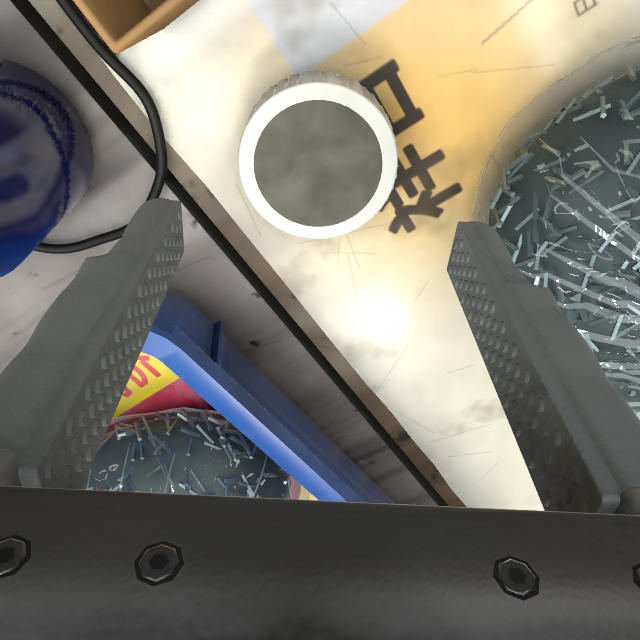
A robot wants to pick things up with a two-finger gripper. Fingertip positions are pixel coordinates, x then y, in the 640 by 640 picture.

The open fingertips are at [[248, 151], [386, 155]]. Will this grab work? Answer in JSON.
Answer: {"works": false, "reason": "too_narrow"}

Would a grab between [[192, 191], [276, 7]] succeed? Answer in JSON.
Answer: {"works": false, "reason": "slips"}

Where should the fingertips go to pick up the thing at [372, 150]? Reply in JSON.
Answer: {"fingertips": [[216, 154], [419, 152]]}

